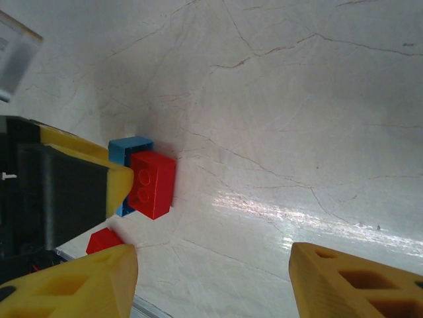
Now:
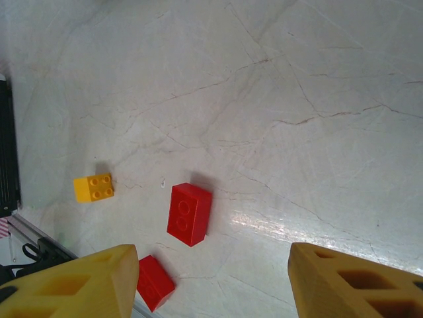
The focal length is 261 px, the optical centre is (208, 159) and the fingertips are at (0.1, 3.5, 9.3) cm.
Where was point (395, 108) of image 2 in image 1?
[328, 36]
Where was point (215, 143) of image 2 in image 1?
[157, 99]
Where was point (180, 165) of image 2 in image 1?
[126, 128]
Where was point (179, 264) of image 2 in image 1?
[135, 233]
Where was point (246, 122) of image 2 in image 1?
[184, 71]
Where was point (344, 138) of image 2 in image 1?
[281, 76]
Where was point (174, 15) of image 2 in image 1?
out of view
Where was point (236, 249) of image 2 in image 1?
[187, 210]
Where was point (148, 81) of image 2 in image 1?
[86, 39]
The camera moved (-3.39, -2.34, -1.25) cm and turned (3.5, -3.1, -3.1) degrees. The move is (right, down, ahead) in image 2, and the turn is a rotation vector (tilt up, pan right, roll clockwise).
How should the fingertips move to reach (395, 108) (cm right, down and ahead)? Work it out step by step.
Same point in image 1: (328, 36)
Lens distortion: small
With the camera's turn undone = (328, 36) rotated by (-3.5, 3.1, 3.1) degrees = (348, 59)
Disparity in y = 59 - 108 = -49 px
Pixels from centre = 59 - 159 = -100 px
Depth = (focal length × move down - pixels from centre × move ahead) / disparity = (261 × (-2.34) - (-100) × (-1.25)) / (-49) = (-610.74 - 125) / (-49) = -735.74 / (-49) = 15.0 cm
Right of the camera ≈ 10.9 cm
Down from the camera ≈ -3.0 cm
Offset = (right, down, depth) - fingertips = (10.9, -3.0, 15.0) - (0.1, 3.5, 9.3) = (10.8, -6.5, 5.7) cm
Between the fingers? no
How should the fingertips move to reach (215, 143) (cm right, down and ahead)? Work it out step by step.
Same point in image 1: (157, 99)
Lens distortion: small
With the camera's turn undone = (157, 99) rotated by (-3.5, 3.1, 3.1) degrees = (175, 114)
Disparity in x = 175 - 215 = -40 px
Pixels from centre = 175 - 208 = -33 px
Depth = (focal length × move right - pixels from centre × move ahead) / disparity = (261 × (-3.39) - (-33) × (-1.25)) / (-40) = (-884.79 - 41.25) / (-40) = -926.04 / (-40) = 23.2 cm
Right of the camera = (x - centre x) × depth / focal length = (215 - 208) × 23.2 / 261 = 0.6 cm
Down from the camera = (y - centre y) × depth / focal length = (143 - 159) × 23.2 / 261 = -1.4 cm
Offset = (right, down, depth) - fingertips = (0.6, -1.4, 23.2) - (0.1, 3.5, 9.3) = (0.5, -4.9, 13.9) cm
Between the fingers? no
